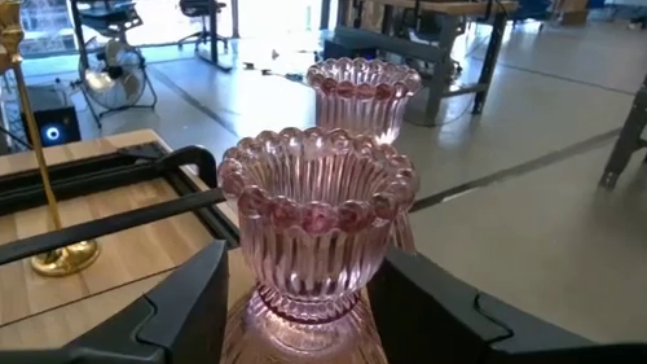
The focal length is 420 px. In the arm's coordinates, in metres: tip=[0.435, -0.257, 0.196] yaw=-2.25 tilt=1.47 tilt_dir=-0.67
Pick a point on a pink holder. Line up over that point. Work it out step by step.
Pink holder: at (315, 240)
Where the gripper would land: (306, 260)
Gap right in the picture ~ -0.001 m
Gap up in the picture ~ -0.021 m (measured in the arm's xy plane; from this camera angle, the point appears above the landing spot)
Picture right, in the arm's axes = (cos(yaw), sin(yaw)) = (cos(-2.25), sin(-2.25)) = (-0.628, -0.778)
Picture up, in the arm's axes = (-sin(yaw), cos(yaw)) = (0.778, -0.628)
Move = gap right * picture right + gap up * picture up = -0.001 * (-0.628, -0.778) + (-0.021) * (0.778, -0.628) = (-0.016, 0.014) m
Goal = tip + move = (0.435, -0.257) + (-0.016, 0.014) = (0.419, -0.243) m
Distance to move = sqrt((-0.016)**2 + 0.014**2) = 0.021 m
Lined up to begin with (within 0.02 m)? 0.021 >= 0.02, so no
